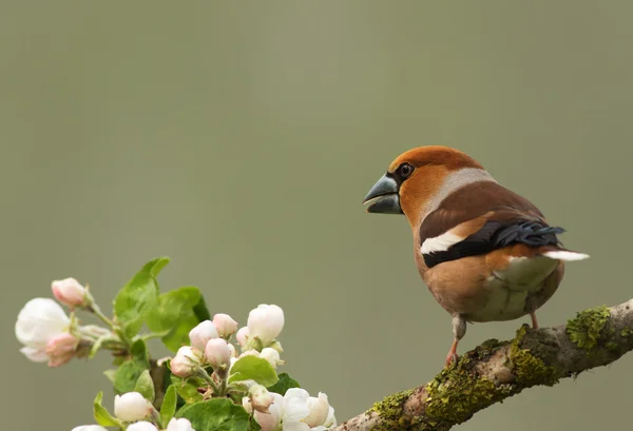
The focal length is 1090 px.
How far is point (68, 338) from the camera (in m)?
0.45
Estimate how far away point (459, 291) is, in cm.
54.5
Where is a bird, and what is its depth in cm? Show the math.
Position in the image: (473, 238)
Edge pixels: (397, 158), (538, 327)
Size in the image = √((538 - 397)² + (327 - 158)²) = 220 px
True size ≈ 11.2 cm
Depth = focal length × true size / size in the image = 1090 × 11.2 / 220 = 55.5 cm
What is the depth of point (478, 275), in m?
0.54
